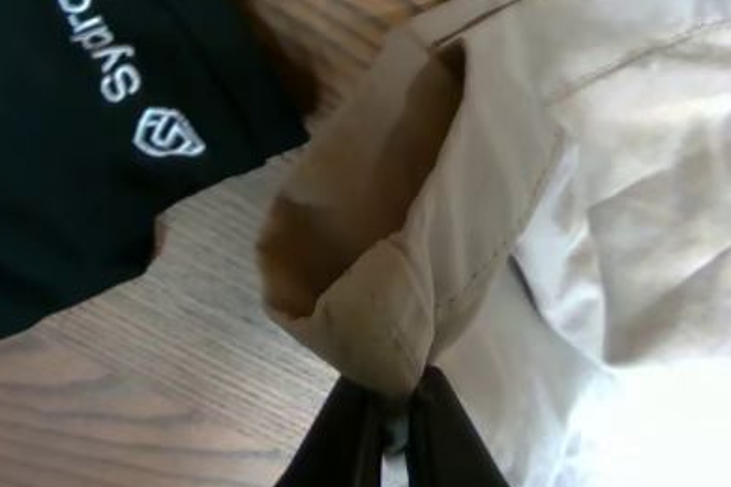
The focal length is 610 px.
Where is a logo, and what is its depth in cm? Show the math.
Position in the image: (165, 135)
Edge pixels: (135, 132), (193, 132)
Apparent size = 193 - 135 = 58 px
Actual size ≈ 1.5 cm
Distance = focal length * actual size / apparent size = 610 * 1.5 / 58 = 15.8 cm
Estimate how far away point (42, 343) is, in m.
0.209
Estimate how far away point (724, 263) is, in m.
0.181
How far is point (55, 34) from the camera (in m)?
0.152
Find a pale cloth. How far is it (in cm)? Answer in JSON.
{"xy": [686, 118], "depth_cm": 17.3}
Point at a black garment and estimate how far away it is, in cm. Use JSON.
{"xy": [36, 98], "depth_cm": 16.0}
